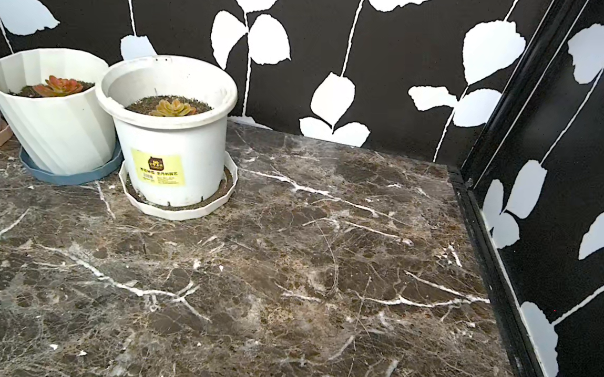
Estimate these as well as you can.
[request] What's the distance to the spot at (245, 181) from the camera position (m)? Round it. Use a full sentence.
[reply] The spot at (245, 181) has a depth from the camera of 0.57 m.
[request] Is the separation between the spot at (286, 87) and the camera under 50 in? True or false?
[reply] True
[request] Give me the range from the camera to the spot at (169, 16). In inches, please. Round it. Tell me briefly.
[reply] The spot at (169, 16) sits 24 in from the camera.
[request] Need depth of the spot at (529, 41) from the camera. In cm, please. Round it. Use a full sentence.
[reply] The camera is separated from the spot at (529, 41) by 59 cm.
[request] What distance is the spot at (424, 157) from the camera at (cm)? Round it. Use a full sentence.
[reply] The camera is separated from the spot at (424, 157) by 74 cm.
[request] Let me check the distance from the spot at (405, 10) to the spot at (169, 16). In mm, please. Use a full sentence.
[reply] A straight line from the spot at (405, 10) to the spot at (169, 16) would be 395 mm long.
